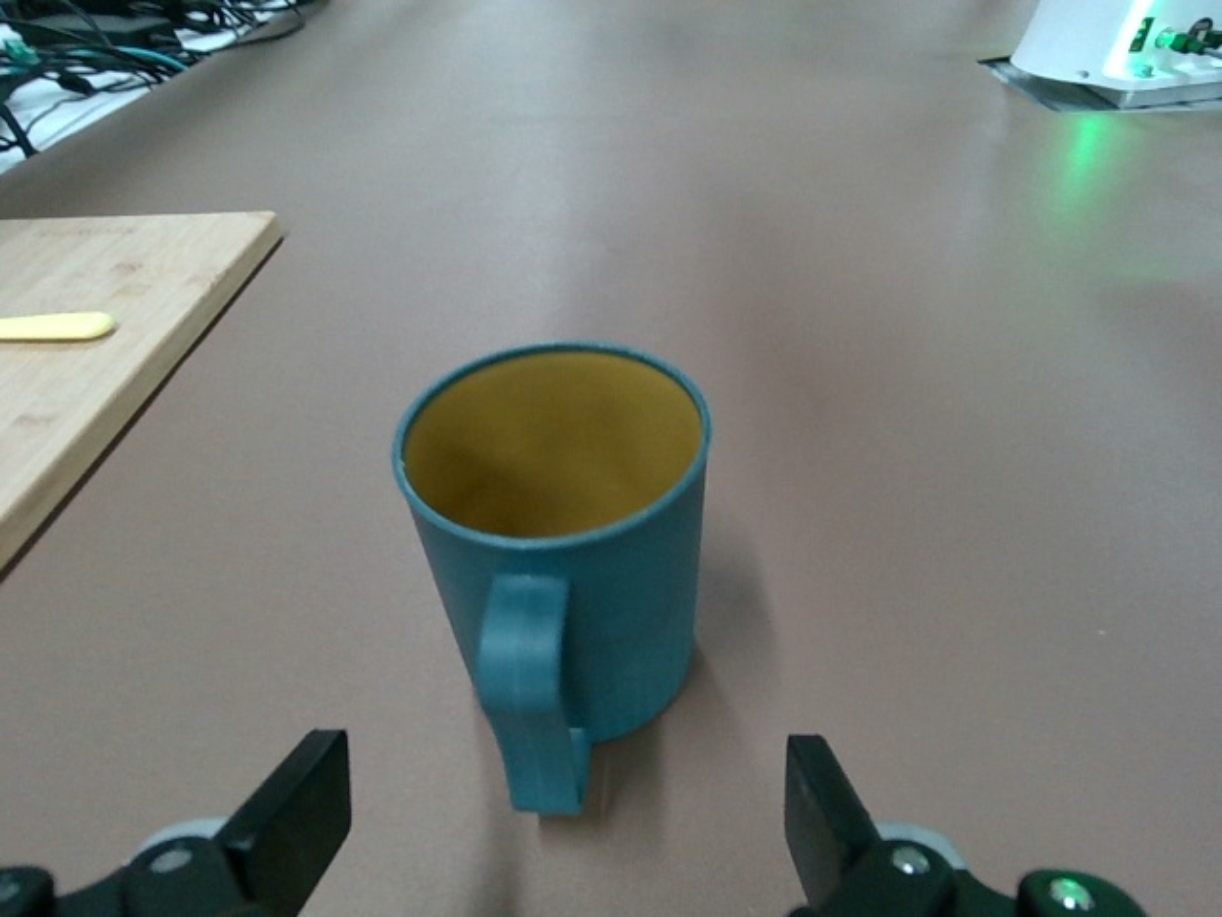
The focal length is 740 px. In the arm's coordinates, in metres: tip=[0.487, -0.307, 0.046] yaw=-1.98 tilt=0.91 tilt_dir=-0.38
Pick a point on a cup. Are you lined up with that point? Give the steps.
Cup: at (564, 554)
Where the gripper would land, going straight down: (570, 746)
Offset right in the picture ≈ 0.001 m
Offset up in the picture ≈ 0.029 m
Picture right, in the arm's axes = (cos(yaw), sin(yaw)) = (cos(-1.98), sin(-1.98)) = (-0.398, -0.917)
Picture up, in the arm's axes = (-sin(yaw), cos(yaw)) = (0.917, -0.398)
Move = offset right * picture right + offset up * picture up = 0.001 * (-0.398, -0.917) + 0.029 * (0.917, -0.398) = (0.026, -0.012) m
Goal = tip + move = (0.487, -0.307) + (0.026, -0.012) = (0.513, -0.319) m
Distance to move = sqrt(0.026^2 + (-0.012)^2) = 0.029 m
Lined up (within 0.02 m)? 0.029 >= 0.02, so no
